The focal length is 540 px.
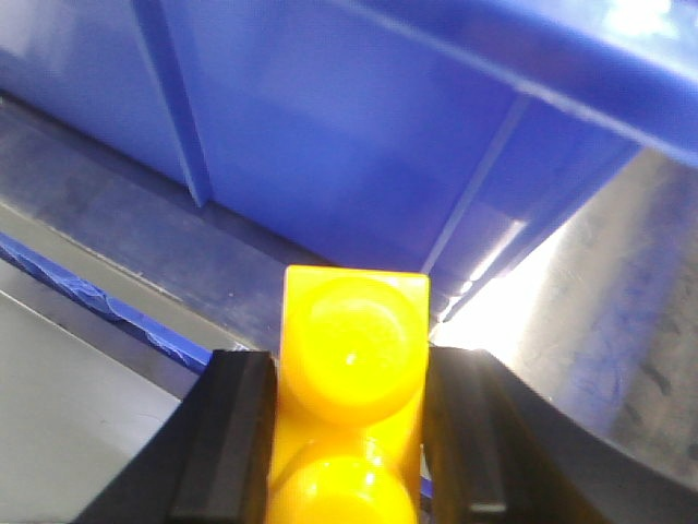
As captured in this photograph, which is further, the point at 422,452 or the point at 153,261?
the point at 153,261

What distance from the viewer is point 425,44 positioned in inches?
4.18

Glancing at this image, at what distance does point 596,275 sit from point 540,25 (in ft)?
0.67

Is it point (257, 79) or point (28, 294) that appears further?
point (28, 294)

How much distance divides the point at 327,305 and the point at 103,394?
1065 millimetres

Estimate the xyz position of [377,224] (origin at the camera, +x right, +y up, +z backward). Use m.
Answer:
(0.010, 0.007, -0.188)

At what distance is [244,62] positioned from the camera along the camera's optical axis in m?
0.15

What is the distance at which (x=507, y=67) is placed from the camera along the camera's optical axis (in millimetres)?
99

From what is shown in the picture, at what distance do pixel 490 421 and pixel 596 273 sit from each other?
7.89 inches

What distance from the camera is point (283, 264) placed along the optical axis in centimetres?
23.1

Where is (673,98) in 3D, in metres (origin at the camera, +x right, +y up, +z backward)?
(0.053, 0.024, -0.090)

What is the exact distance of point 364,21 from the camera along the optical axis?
0.12m

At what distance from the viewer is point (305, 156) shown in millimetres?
176

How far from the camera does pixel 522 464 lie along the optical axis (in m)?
0.08

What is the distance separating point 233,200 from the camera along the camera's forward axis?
0.754ft

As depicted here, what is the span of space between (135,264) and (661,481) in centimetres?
20.1

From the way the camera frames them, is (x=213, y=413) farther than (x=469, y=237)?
No
